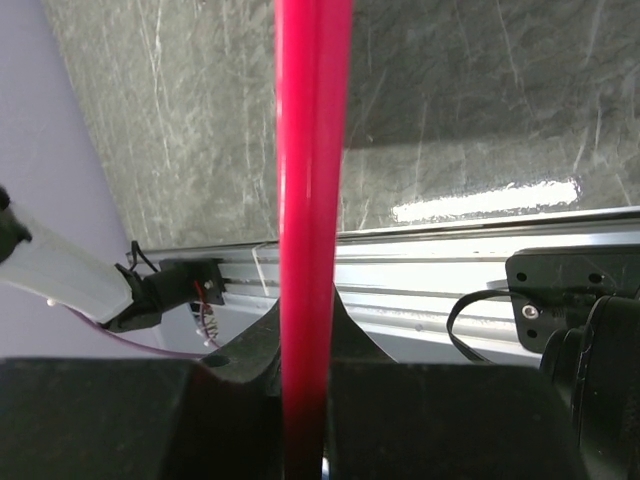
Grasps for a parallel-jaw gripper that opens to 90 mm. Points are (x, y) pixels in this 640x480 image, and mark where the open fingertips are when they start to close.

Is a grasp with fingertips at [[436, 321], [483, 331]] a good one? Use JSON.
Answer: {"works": true}

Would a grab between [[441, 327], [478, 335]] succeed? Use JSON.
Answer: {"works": true}

